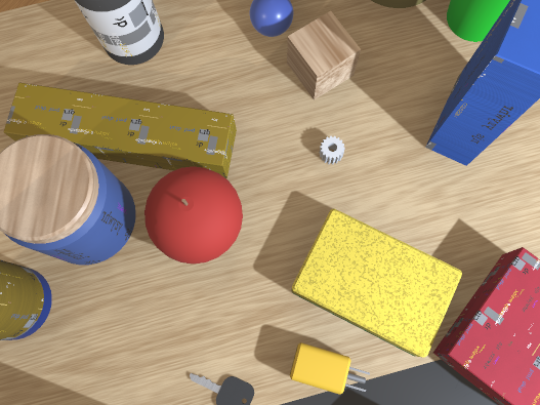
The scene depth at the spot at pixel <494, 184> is 0.445m.
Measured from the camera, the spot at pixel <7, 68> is 0.483m away.
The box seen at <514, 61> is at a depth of 0.305m.
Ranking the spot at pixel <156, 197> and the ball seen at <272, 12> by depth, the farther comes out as the ball seen at <272, 12>.
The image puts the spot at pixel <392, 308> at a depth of 0.393m.
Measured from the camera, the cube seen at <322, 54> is 0.431m away.
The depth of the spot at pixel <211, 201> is 0.377m.
